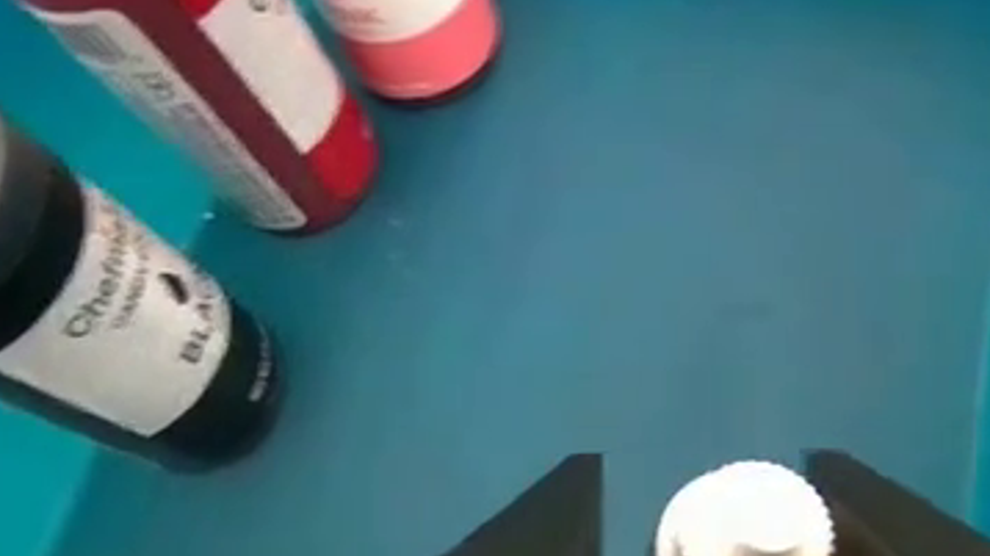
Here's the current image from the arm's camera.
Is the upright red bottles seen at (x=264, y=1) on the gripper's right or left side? left
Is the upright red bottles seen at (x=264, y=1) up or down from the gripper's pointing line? up
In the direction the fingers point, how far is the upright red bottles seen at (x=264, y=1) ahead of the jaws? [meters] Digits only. 0.063
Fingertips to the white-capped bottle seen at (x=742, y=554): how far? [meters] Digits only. 0.031
